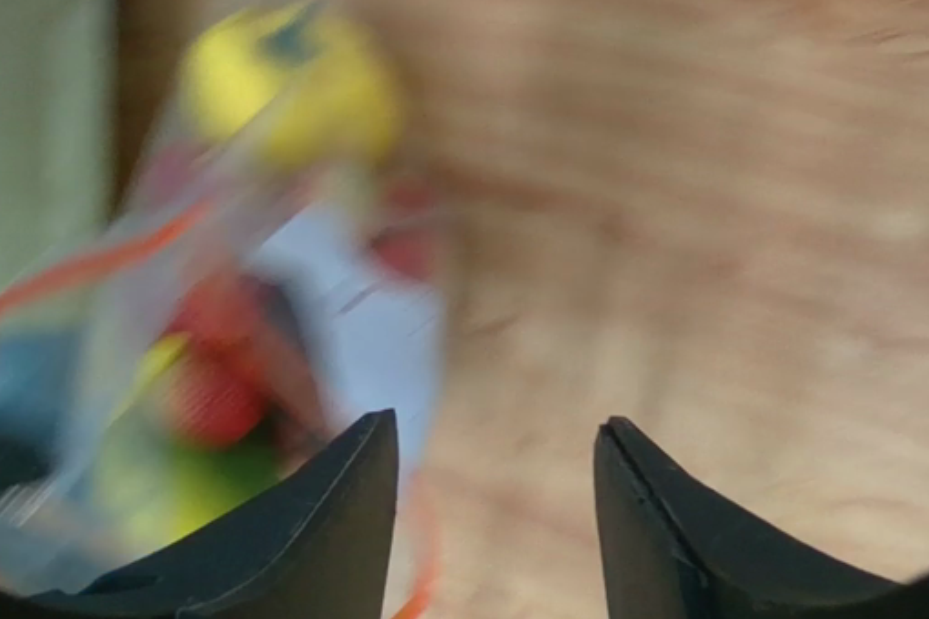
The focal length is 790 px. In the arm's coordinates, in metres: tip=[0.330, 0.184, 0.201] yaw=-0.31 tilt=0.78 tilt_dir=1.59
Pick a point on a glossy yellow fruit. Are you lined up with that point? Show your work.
Glossy yellow fruit: at (286, 68)
Going straight down, the gripper lands at: (639, 311)
Offset right in the picture ≈ -0.130 m
Offset up in the picture ≈ 0.098 m
Picture right, in the arm's axes = (cos(yaw), sin(yaw)) = (cos(-0.31), sin(-0.31)) = (0.952, -0.305)
Picture up, in the arm's axes = (-sin(yaw), cos(yaw)) = (0.305, 0.952)
Move = offset right × picture right + offset up × picture up = -0.130 × (0.952, -0.305) + 0.098 × (0.305, 0.952) = (-0.094, 0.133) m
Goal = tip + move = (0.330, 0.184) + (-0.094, 0.133) = (0.236, 0.317) m
Distance to move = √((-0.094)² + 0.133²) = 0.163 m
Lined up (within 0.02 m)? 0.163 ≥ 0.02, so no
